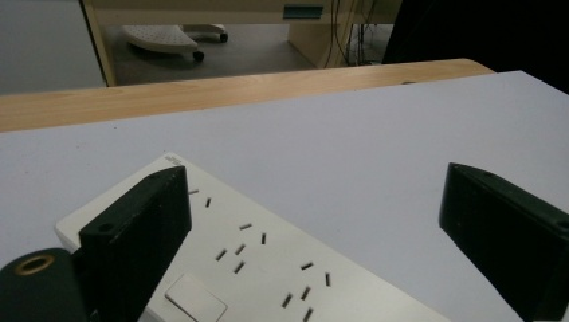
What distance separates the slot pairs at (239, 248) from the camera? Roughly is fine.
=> 0.17m.
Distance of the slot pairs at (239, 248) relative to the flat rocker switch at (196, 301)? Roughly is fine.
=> 0.04m.
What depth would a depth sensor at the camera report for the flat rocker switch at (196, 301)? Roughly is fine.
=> 0.14m.
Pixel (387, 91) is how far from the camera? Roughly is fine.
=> 0.40m.
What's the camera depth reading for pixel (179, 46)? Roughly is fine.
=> 1.61m.
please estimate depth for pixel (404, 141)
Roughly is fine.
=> 0.32m.
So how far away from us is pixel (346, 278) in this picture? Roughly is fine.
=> 0.17m.
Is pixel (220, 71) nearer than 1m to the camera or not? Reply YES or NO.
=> NO.
